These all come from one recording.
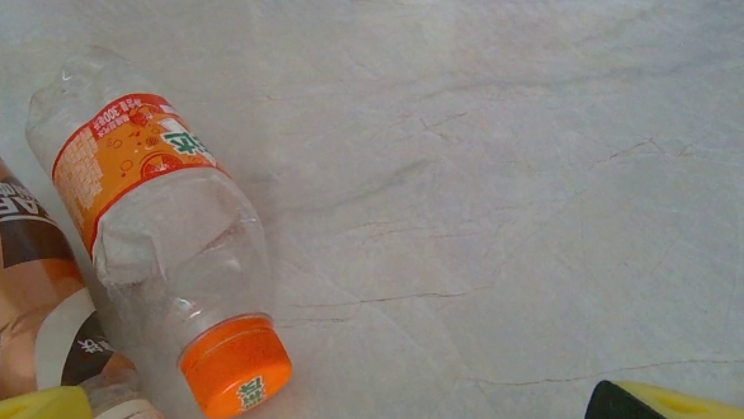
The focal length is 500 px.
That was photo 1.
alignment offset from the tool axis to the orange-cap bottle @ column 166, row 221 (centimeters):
5.6 to the left, then 0.1 up
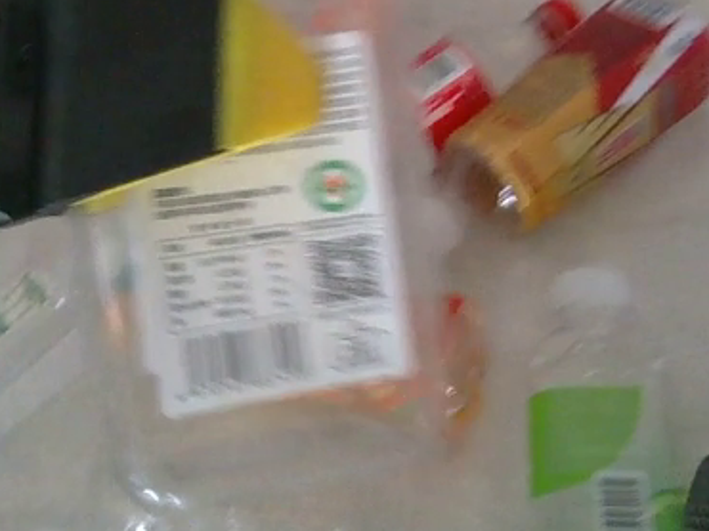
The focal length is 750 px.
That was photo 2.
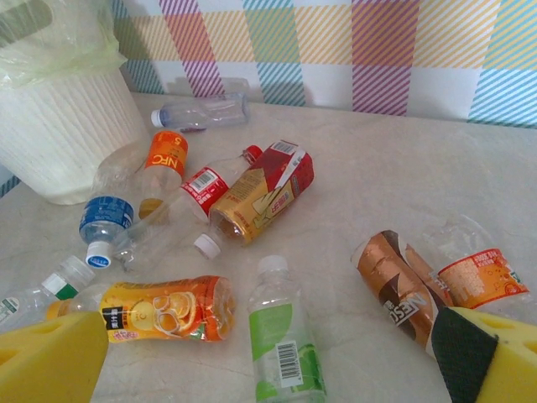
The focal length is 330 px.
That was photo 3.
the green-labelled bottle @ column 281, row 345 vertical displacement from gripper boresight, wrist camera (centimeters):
15.4 down
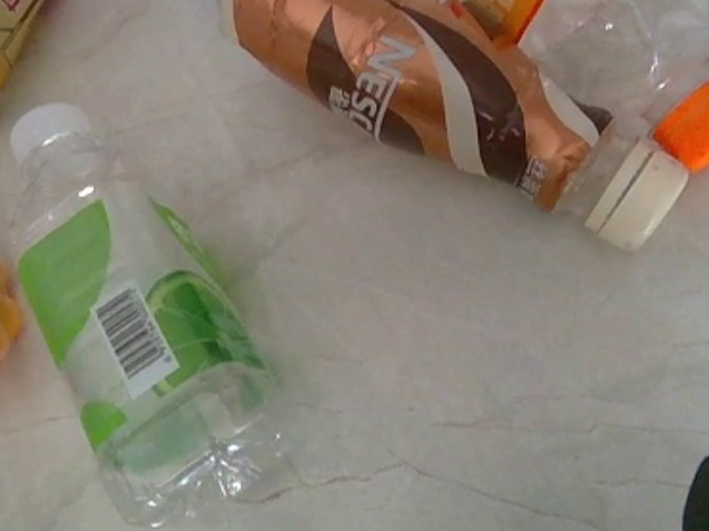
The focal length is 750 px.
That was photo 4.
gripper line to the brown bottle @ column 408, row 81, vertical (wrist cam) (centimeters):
0.6 up
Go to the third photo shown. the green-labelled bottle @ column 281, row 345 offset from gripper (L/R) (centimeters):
1.2 to the right
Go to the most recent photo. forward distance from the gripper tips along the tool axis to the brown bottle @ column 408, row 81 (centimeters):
16.3
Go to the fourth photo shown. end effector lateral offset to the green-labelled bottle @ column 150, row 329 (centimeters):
4.8 to the left
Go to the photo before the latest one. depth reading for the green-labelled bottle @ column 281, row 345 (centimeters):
27.2
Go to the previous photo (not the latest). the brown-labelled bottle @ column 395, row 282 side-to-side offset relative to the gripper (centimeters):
11.2 to the right
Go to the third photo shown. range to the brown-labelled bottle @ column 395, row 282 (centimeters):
28.7
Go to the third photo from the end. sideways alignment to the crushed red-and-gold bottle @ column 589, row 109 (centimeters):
13.8 to the right
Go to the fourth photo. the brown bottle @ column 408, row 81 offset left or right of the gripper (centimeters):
3.1 to the right
